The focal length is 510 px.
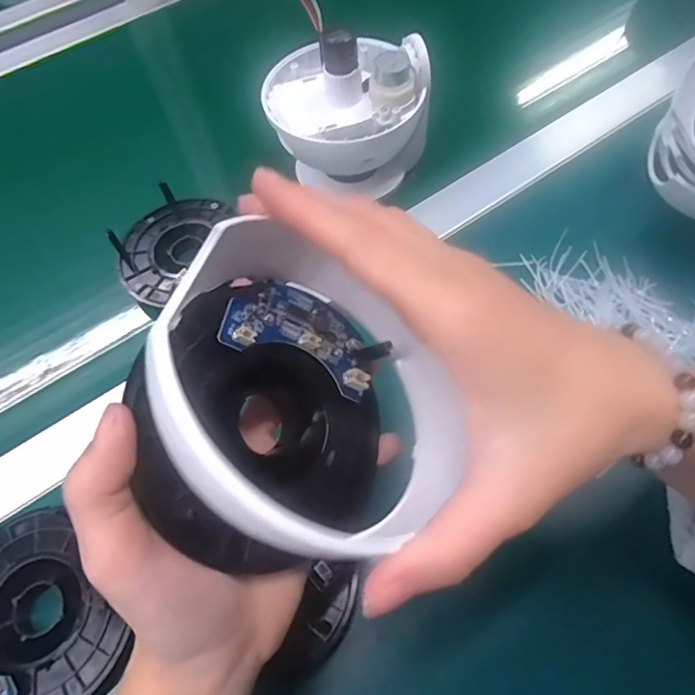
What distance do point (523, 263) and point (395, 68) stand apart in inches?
6.40

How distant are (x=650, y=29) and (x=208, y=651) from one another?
79.0cm

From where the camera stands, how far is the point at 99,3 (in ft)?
1.84

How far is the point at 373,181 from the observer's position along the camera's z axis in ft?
1.42

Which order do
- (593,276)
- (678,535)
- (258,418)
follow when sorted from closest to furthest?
1. (258,418)
2. (678,535)
3. (593,276)

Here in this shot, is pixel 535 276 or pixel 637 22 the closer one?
pixel 535 276

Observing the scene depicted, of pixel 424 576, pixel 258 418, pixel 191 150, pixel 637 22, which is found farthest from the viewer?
pixel 191 150

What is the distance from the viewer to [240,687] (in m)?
0.18

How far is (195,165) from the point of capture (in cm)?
80.0

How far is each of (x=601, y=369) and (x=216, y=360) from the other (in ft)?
0.42

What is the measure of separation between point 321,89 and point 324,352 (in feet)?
0.88

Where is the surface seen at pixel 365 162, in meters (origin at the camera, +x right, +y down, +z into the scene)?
(0.013, -0.134, 0.365)

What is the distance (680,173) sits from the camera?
38.2 cm

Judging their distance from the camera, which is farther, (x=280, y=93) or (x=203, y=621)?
(x=280, y=93)

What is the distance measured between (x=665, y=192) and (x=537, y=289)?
13.8cm

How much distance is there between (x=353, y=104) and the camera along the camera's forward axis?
0.37 m

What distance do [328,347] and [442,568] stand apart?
0.10m

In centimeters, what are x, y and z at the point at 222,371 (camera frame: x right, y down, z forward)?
(-4.6, 0.9, 18.7)

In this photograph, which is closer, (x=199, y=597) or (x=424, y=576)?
(x=424, y=576)

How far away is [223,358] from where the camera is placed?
188 mm

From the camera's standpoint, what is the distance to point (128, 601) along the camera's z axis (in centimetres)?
14.9

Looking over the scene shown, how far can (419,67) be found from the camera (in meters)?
0.36

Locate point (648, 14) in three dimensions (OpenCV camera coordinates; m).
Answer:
(0.366, -0.404, 0.614)
